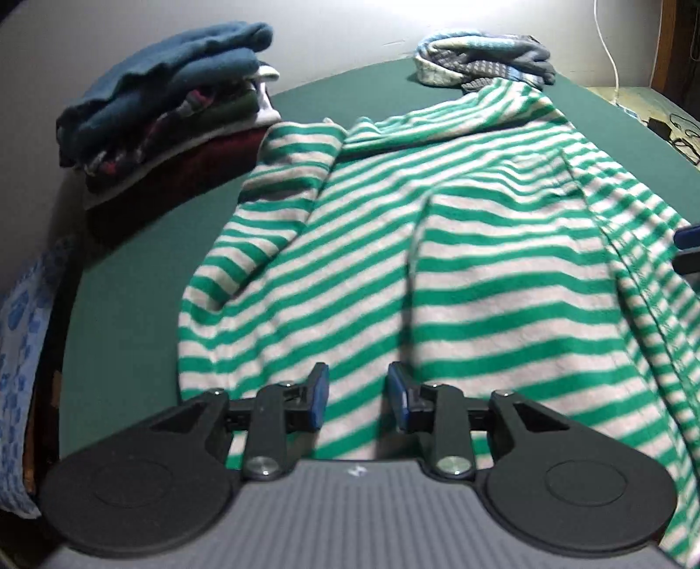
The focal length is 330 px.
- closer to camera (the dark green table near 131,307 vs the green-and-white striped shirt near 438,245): green-and-white striped shirt
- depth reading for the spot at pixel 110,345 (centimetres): 22
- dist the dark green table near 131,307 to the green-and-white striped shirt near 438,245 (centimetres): 26
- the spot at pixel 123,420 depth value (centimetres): 18
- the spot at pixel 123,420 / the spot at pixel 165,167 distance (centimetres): 24
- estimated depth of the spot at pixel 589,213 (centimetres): 18
